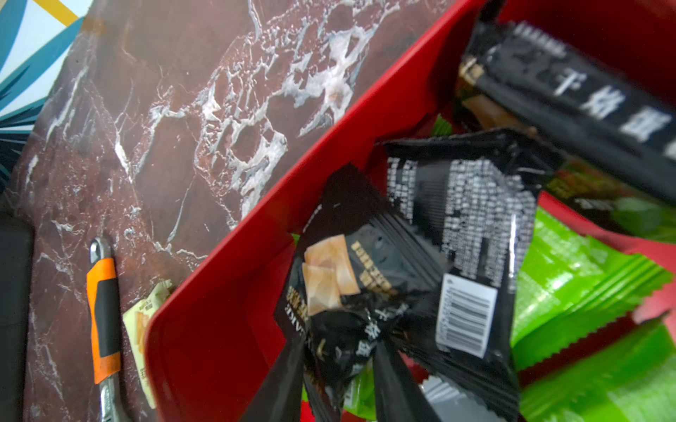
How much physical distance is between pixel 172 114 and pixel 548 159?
234mm

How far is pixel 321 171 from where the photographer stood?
0.081 metres

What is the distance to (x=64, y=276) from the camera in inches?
10.55

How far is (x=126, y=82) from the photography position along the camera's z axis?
0.218 meters

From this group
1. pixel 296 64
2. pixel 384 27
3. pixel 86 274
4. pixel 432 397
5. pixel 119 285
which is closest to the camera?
pixel 432 397

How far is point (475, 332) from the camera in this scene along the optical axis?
0.246ft

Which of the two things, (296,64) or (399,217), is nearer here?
(399,217)

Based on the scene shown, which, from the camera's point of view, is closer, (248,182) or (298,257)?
(298,257)

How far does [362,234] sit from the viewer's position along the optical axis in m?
0.078

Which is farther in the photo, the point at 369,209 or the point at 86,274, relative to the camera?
the point at 86,274

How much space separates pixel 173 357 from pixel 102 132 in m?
0.244

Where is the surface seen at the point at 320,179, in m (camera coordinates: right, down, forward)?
(-0.006, -0.010, 0.086)

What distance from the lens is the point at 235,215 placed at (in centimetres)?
16.1

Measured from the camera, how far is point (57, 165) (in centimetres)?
27.7

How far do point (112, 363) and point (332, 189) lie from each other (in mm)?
267

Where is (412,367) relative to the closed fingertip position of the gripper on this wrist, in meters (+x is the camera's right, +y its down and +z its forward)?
(0.034, 0.017, 0.014)

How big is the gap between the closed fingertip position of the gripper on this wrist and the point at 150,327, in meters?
0.079

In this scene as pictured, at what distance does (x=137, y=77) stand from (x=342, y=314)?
265 millimetres

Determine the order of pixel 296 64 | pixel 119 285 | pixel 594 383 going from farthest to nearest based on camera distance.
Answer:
1. pixel 119 285
2. pixel 296 64
3. pixel 594 383

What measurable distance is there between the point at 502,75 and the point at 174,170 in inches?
8.41

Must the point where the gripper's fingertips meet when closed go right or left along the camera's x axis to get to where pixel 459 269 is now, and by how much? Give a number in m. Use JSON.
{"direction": "right", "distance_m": 0.039}

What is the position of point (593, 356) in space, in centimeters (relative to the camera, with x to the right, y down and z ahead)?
(8.1, 4.3, 7.4)

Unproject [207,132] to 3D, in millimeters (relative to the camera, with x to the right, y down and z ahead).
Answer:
(-95, -53, 173)

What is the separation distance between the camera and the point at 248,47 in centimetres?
15.8

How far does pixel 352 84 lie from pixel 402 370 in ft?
0.403

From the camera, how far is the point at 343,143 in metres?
0.076

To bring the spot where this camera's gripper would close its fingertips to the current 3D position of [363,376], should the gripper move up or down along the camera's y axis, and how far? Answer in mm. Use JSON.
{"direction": "down", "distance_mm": 19}
